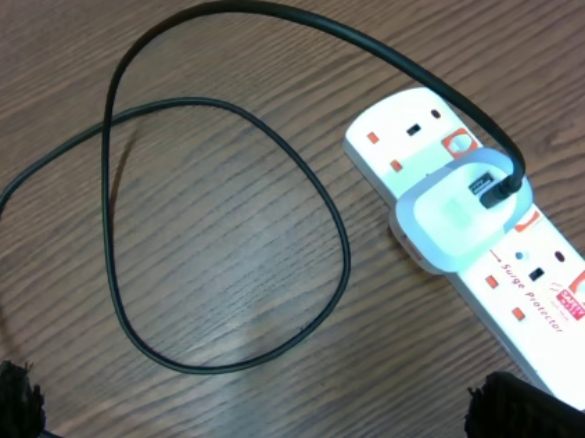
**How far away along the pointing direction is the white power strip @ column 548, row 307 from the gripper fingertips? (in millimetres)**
about 136 millimetres

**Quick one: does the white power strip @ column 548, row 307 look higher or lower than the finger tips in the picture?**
higher

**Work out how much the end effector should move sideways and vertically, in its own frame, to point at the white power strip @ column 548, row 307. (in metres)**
right 0.156 metres, then down 0.071 metres

